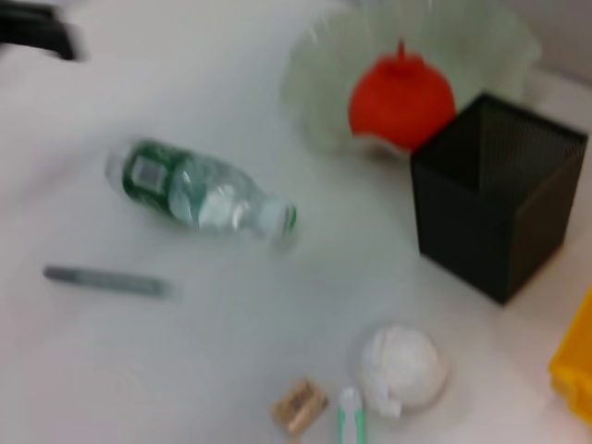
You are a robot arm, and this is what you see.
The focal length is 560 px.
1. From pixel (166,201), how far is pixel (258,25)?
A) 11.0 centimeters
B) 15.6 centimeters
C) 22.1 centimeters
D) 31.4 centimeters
D) 31.4 centimeters
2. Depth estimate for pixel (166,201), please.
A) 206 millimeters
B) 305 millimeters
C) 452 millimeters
C) 452 millimeters
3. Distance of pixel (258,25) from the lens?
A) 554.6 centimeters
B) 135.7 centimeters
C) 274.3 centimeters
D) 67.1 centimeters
D) 67.1 centimeters
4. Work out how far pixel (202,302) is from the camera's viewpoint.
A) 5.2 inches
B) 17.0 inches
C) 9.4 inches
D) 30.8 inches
B) 17.0 inches
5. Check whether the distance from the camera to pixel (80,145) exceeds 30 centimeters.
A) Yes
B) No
A) Yes
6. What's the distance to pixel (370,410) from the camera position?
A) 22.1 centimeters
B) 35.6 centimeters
B) 35.6 centimeters
